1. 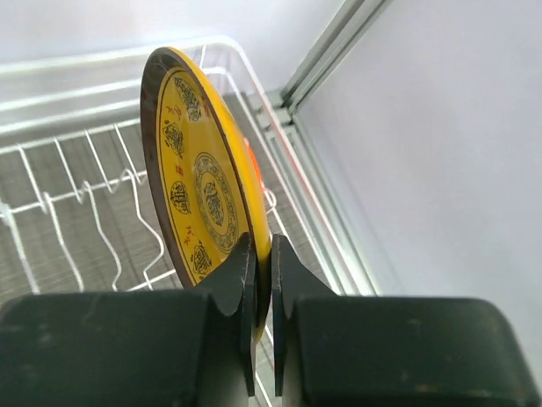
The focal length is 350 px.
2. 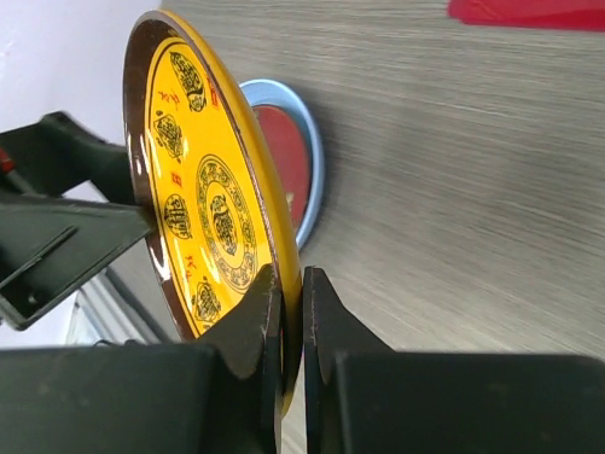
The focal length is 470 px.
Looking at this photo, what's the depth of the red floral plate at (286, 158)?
40.7 cm.
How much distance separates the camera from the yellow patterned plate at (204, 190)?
19.0 cm.
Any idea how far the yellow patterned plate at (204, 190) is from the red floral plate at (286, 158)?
22.3 cm.
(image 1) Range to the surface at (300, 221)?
45.0 cm.
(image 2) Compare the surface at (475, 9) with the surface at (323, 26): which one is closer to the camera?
The surface at (475, 9).
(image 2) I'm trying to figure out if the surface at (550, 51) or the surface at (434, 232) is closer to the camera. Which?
The surface at (550, 51).
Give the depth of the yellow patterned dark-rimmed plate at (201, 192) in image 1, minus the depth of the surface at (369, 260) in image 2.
-17.1 cm.
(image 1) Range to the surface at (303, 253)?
43.7 cm.
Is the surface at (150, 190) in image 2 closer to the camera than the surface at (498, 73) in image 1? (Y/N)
Y.
